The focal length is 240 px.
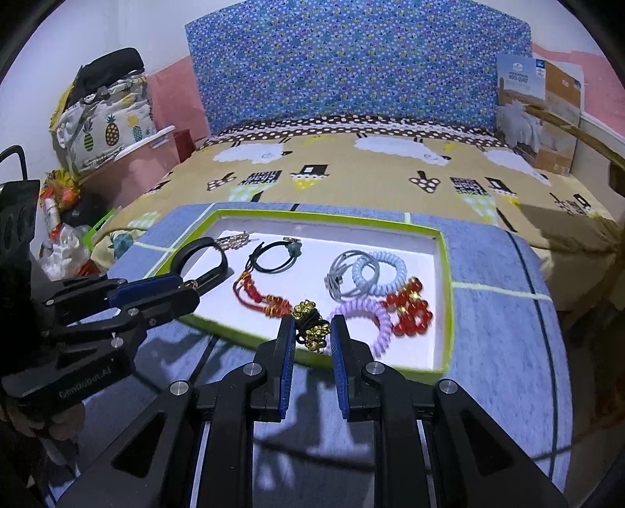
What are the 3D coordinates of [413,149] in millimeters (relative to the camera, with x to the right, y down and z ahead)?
(363, -397, 724)

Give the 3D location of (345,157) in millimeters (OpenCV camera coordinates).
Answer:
(105, -321, 684)

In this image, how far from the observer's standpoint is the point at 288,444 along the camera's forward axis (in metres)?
0.127

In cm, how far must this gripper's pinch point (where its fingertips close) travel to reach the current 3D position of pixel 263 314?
9.3

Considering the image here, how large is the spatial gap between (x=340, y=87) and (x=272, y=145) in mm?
531

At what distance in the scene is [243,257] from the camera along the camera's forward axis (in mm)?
274

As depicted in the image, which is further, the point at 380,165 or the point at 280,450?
the point at 380,165

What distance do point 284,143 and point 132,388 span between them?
932 millimetres

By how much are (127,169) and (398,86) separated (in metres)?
1.321

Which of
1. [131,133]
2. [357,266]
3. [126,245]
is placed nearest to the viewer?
[357,266]

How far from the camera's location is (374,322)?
0.626 ft

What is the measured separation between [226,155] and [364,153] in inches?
21.18

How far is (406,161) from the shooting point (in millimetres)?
636

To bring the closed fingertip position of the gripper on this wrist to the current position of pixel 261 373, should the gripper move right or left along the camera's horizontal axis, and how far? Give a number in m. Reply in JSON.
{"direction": "left", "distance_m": 0.018}

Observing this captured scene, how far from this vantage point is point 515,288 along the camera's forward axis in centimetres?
18.8

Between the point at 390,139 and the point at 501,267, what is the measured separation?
0.782m

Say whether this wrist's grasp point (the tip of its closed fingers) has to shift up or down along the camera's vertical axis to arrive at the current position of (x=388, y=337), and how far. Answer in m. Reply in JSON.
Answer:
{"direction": "down", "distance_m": 0.019}

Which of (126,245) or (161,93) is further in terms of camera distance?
(161,93)

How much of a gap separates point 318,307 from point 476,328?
0.480 feet

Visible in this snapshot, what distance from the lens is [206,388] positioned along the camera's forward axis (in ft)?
0.234

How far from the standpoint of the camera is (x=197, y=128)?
3.996 feet

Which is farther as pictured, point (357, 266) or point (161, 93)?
point (161, 93)

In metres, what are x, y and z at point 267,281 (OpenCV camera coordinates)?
(-0.044, 0.019, 0.240)

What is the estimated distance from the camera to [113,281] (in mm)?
135

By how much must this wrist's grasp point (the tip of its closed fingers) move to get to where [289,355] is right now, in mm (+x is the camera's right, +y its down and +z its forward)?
(-10, 1, -38)

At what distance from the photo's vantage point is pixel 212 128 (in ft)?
4.052

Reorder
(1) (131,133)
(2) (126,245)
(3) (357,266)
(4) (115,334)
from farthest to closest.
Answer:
(1) (131,133) > (2) (126,245) > (3) (357,266) > (4) (115,334)
